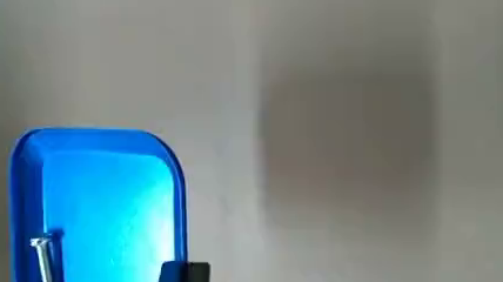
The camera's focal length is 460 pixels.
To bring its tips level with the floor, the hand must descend 4.4 inches.
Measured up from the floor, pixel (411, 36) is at 0.0 inches.
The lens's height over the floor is 9.3 inches.
